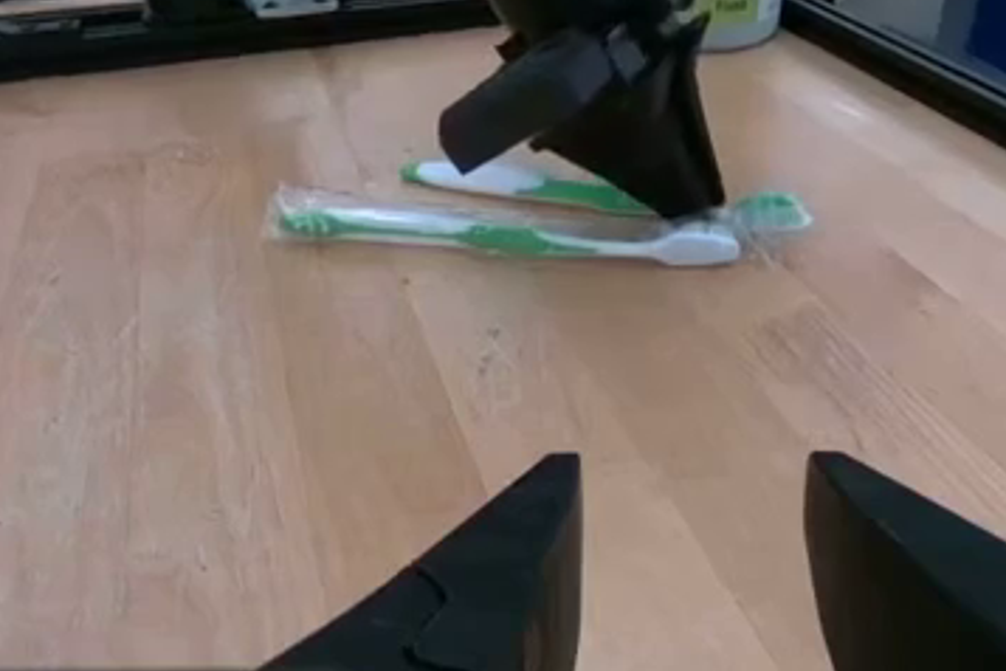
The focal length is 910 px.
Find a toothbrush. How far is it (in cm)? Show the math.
Position in the image: (697, 243)
Opposite edges: (279, 223), (738, 246)
Span in pixels = sqrt((738 - 279)^2 + (246 - 223)^2) = 460 px
Actual span ≈ 18.8 cm
Depth = focal length * actual span / span in pixels = 910 * 18.8 / 460 = 37.2 cm
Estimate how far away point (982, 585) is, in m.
0.071
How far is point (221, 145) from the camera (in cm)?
44.8
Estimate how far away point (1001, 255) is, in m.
0.364
